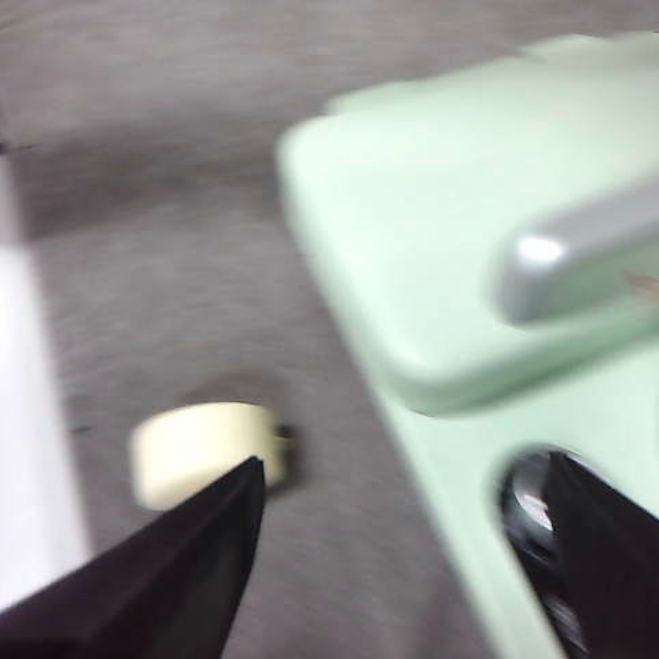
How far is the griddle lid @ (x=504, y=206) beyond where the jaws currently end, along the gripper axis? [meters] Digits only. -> 0.186
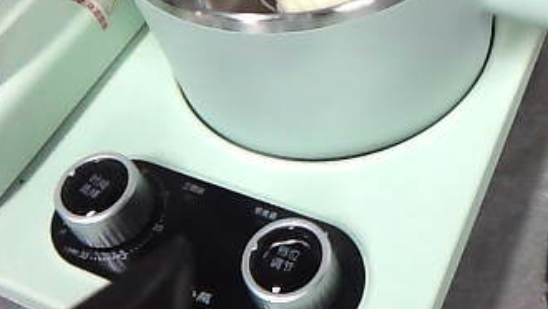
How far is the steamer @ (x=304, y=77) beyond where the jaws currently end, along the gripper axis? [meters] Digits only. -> 0.149
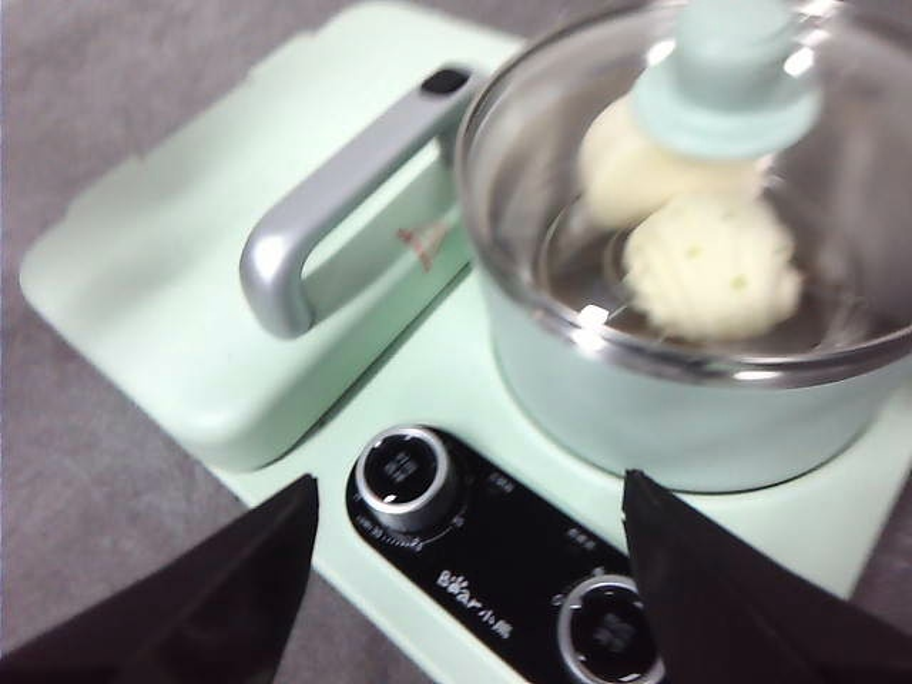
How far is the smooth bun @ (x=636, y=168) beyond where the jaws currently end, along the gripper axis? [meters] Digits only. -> 0.132
